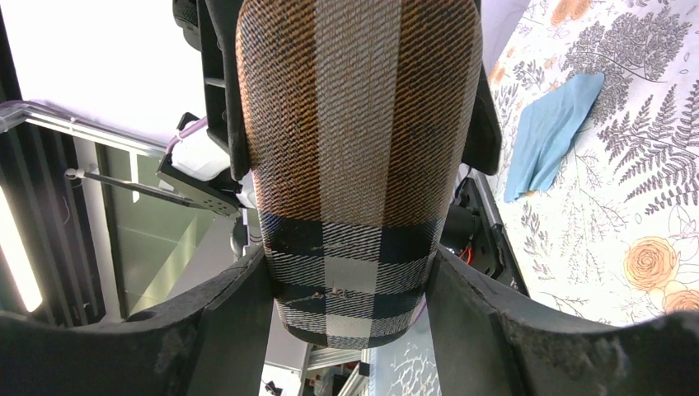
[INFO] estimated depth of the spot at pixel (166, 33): 0.69 m
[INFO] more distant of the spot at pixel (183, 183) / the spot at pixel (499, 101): the spot at pixel (499, 101)
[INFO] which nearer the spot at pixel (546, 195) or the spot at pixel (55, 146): the spot at pixel (546, 195)
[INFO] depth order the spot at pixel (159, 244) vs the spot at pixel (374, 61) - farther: the spot at pixel (159, 244)
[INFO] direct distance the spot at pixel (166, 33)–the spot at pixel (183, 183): 0.41 m
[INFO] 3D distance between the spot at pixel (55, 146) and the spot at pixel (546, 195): 3.19 m
